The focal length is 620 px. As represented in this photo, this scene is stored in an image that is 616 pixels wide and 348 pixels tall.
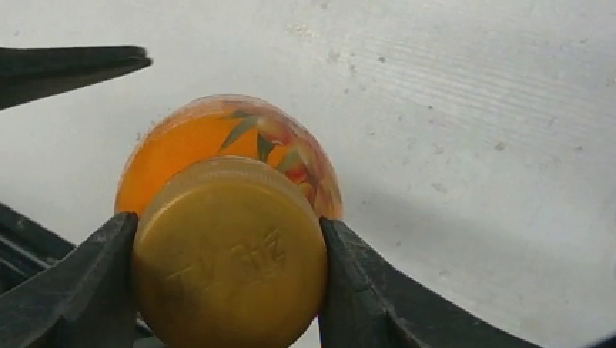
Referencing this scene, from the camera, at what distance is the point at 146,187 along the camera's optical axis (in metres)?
0.149

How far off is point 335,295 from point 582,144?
0.312 meters

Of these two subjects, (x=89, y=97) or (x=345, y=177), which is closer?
(x=345, y=177)

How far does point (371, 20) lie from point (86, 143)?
25.6 cm

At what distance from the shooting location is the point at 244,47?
1.498 feet

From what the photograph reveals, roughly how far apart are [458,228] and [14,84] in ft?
0.977

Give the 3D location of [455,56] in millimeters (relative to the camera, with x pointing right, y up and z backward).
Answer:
(93, 76, -407)

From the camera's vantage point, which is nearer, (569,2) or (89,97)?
(569,2)

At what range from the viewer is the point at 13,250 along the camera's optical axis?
52.1 cm

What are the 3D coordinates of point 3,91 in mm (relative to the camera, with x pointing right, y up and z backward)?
(-96, 26, -185)

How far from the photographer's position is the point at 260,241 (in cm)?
12.0

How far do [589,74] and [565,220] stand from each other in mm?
87

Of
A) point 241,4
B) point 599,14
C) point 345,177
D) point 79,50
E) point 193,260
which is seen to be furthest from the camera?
point 241,4

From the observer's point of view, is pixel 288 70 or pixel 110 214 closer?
pixel 288 70

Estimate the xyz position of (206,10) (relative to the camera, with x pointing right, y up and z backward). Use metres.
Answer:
(-0.079, 0.126, -0.468)

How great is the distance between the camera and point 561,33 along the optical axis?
38.6cm

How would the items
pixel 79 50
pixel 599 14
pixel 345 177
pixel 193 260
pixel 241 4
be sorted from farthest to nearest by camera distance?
pixel 241 4, pixel 345 177, pixel 599 14, pixel 79 50, pixel 193 260

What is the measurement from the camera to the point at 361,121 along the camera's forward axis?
1.400 ft

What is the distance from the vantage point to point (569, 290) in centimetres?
38.4

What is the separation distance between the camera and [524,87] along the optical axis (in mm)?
393

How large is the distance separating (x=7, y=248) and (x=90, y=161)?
0.373 ft

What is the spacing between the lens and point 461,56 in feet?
1.329

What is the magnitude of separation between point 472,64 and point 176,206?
32.2 centimetres
